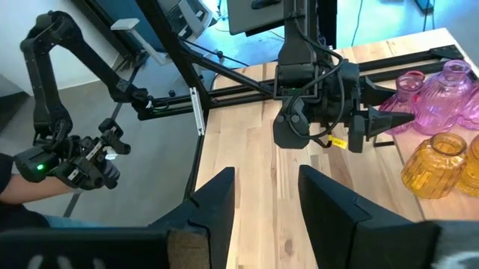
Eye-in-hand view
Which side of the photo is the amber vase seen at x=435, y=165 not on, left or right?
left
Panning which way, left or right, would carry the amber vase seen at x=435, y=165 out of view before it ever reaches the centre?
left
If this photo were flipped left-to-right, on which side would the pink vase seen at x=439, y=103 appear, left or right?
left
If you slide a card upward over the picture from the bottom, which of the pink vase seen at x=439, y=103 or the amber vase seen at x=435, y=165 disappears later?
the pink vase
